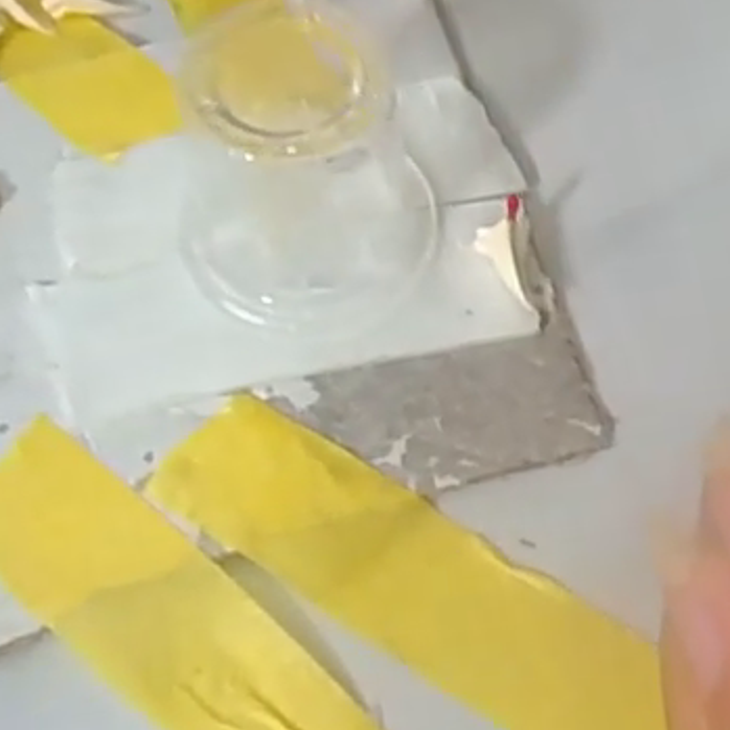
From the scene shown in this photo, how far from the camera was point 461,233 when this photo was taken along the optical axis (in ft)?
0.575

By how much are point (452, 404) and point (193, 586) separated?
4.3 centimetres

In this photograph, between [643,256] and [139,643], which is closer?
[139,643]

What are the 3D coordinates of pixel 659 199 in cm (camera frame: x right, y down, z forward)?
(4.6, -2.6, 18.1)

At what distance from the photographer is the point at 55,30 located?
0.658 feet

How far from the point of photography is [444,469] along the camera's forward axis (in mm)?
161

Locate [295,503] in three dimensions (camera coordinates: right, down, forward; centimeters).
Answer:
(-0.9, 1.8, 15.8)

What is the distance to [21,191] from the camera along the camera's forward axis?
0.185 m

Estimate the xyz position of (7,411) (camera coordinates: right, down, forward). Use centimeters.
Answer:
(-5.0, 0.6, 16.9)

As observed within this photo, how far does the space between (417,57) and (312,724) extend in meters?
0.107

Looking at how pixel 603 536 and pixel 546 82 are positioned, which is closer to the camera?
pixel 603 536

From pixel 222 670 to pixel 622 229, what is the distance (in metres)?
0.088

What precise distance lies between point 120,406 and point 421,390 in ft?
0.138

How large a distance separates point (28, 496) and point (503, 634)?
67 mm

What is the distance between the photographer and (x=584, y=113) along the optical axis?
0.190 m

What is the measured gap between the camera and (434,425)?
16.4cm

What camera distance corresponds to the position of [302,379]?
0.167 m

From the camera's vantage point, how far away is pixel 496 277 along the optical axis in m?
0.170

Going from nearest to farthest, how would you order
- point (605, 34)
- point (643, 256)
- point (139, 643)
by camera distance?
point (139, 643) < point (643, 256) < point (605, 34)

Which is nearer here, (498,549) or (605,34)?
(498,549)

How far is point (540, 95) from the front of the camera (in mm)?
193

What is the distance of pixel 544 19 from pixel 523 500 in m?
0.088

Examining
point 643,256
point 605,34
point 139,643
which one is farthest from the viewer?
point 605,34
